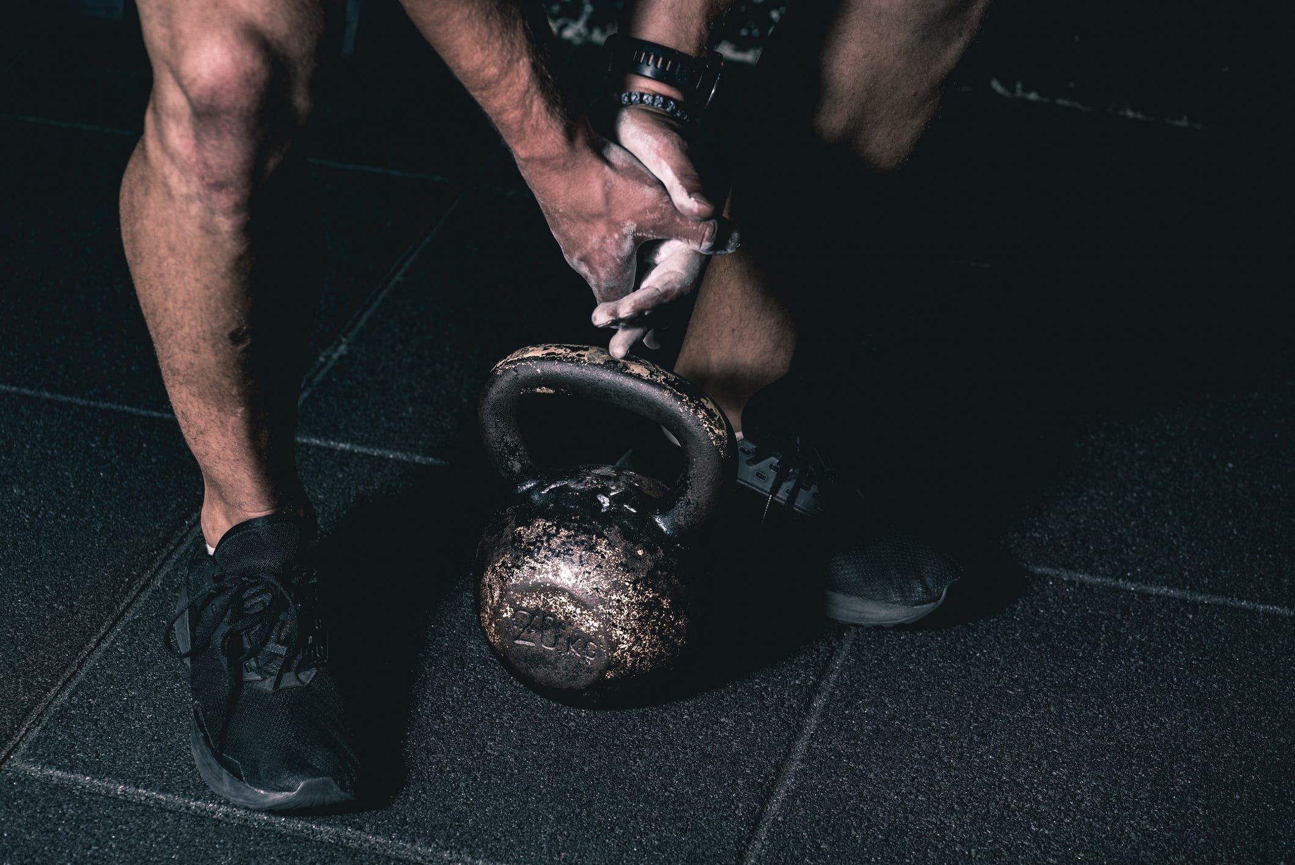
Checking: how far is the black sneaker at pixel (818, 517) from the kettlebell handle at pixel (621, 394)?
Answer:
Best guess: 326 mm.
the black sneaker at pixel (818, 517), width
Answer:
About 119 mm.
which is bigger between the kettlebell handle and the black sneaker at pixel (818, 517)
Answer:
Going with the black sneaker.
